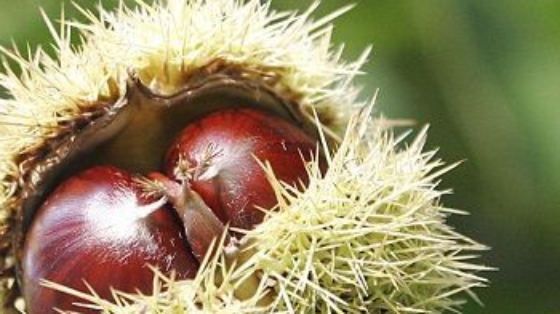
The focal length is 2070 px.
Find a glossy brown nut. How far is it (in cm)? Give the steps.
Pixel: (100, 242)
Opposite edges: (23, 276), (172, 210)
Span in the image = sqrt((172 - 23)^2 + (276 - 210)^2) = 163 px
True span ≈ 2.6 cm
Depth = focal length * true span / span in the image = 2070 * 2.6 / 163 = 33.0 cm
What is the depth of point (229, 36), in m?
0.346
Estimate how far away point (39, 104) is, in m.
0.340
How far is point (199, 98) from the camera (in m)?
0.349
